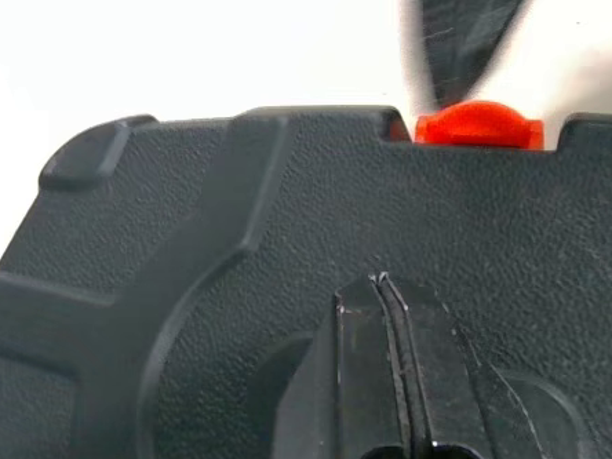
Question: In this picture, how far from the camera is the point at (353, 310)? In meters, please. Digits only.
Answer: 0.079

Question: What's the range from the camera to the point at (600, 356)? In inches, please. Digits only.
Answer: 3.7

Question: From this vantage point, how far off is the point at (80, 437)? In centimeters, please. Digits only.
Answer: 12.2

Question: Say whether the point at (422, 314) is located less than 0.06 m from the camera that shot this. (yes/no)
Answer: No.

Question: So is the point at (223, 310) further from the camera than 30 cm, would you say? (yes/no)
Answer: No.

